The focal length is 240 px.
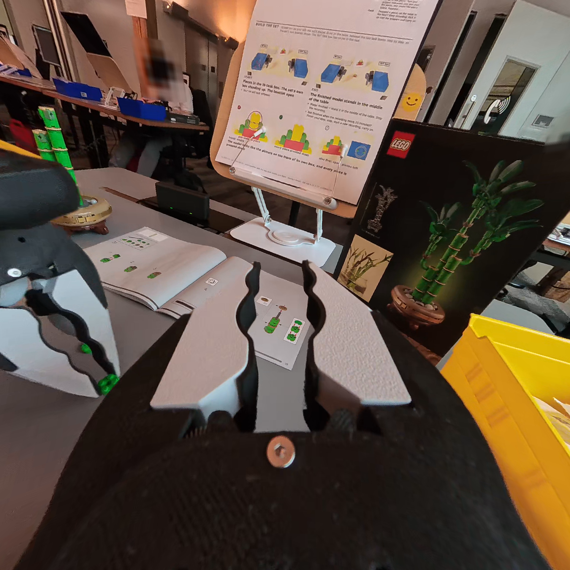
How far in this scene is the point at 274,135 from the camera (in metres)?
0.426

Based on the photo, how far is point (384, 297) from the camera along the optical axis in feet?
1.129

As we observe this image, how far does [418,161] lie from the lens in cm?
27.3

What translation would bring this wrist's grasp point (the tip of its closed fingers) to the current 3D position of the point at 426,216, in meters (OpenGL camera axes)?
(0.168, 0.067, -0.128)

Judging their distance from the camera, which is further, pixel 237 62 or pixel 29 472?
pixel 237 62

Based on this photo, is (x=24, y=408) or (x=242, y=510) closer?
(x=242, y=510)

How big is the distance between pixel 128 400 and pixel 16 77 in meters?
3.989

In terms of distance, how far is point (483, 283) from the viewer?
259mm

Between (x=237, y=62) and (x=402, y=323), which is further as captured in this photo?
(x=237, y=62)

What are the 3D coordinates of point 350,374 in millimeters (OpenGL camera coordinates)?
(19, -26, -71)

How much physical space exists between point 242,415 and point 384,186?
312mm

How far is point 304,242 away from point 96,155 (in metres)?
3.331

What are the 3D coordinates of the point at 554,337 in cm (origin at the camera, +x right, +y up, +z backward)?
(29.1, -5.6, -25.8)

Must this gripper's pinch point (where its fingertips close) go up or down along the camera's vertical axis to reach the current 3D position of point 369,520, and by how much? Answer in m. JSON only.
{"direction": "down", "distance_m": 0.054}

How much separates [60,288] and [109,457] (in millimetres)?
186

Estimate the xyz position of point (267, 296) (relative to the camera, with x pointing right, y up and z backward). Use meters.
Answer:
(-0.029, -0.019, -0.387)

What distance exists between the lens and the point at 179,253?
43.0 centimetres

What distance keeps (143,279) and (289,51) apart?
1.435ft

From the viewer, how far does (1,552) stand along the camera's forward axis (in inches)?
5.60

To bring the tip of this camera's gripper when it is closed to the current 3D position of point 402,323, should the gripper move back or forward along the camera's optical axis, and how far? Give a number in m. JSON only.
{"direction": "forward", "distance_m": 0.181}

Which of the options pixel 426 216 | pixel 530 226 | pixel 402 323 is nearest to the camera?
pixel 530 226

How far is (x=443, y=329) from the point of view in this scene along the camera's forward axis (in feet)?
0.984

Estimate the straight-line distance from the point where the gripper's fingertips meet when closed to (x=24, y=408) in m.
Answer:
0.254

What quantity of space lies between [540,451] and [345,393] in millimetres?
211

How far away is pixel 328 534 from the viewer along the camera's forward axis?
4.0 centimetres

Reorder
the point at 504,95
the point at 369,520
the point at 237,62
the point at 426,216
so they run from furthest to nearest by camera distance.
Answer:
the point at 504,95
the point at 237,62
the point at 426,216
the point at 369,520

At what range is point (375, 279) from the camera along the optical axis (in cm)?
34.8
